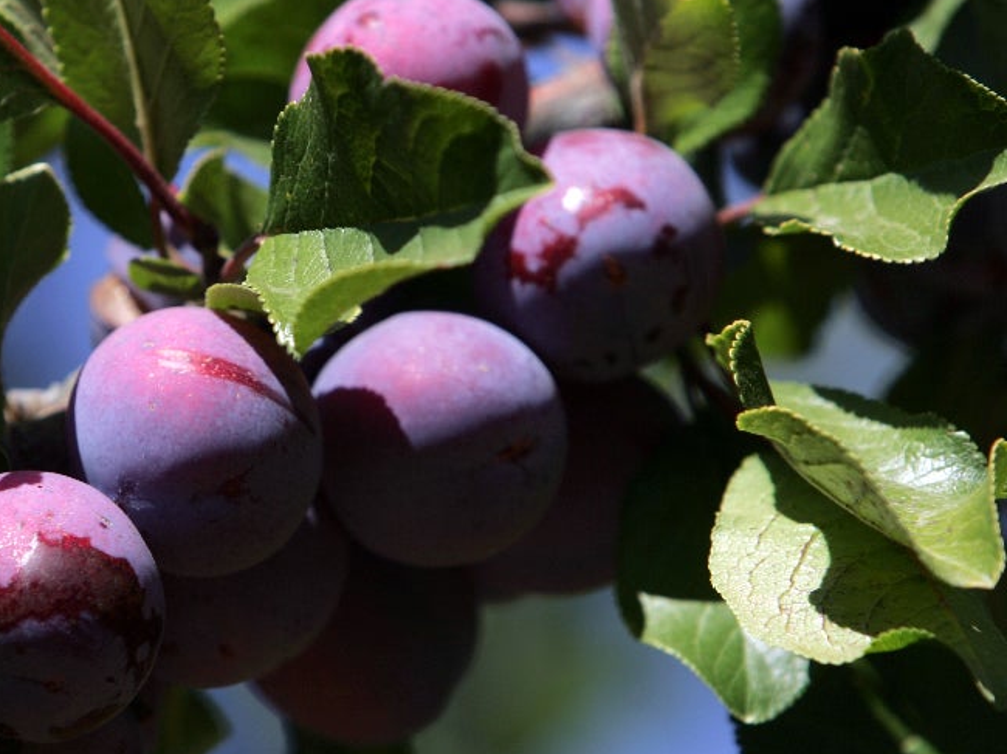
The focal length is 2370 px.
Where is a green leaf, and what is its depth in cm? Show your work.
Pixel: (687, 586)
Edge pixels: (656, 455), (750, 722)
Apparent size = √((750 − 656)² + (722 − 455)²) = 283 px
True size ≈ 4.4 cm
Depth = focal length × true size / apparent size = 2370 × 4.4 / 283 = 36.8 cm
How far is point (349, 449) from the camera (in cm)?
35.3
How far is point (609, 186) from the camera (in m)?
0.36
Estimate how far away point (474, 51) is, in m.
0.37
